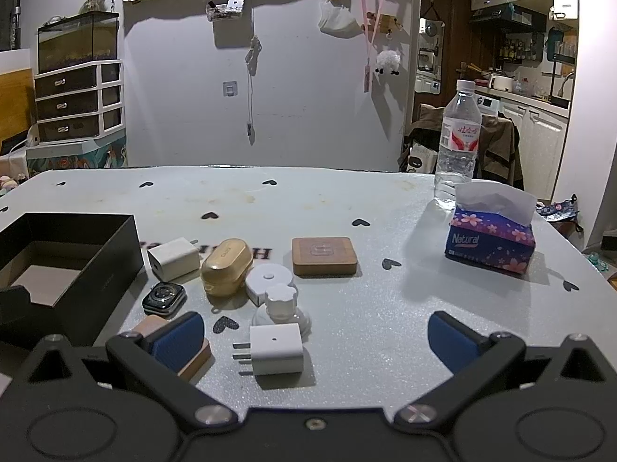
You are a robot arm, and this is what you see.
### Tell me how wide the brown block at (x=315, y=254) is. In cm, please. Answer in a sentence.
The width across the brown block at (x=315, y=254) works out to 7 cm.

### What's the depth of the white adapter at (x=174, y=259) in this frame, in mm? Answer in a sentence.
The white adapter at (x=174, y=259) lies at roughly 369 mm from the camera.

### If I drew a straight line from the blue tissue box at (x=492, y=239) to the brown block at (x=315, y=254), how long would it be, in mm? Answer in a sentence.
Going straight from the blue tissue box at (x=492, y=239) to the brown block at (x=315, y=254) covers 223 mm.

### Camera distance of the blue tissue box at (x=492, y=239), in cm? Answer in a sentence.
Along the camera's viewing axis, the blue tissue box at (x=492, y=239) is 40 cm out.

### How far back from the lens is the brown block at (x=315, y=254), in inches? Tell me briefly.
The depth of the brown block at (x=315, y=254) is 16 in.

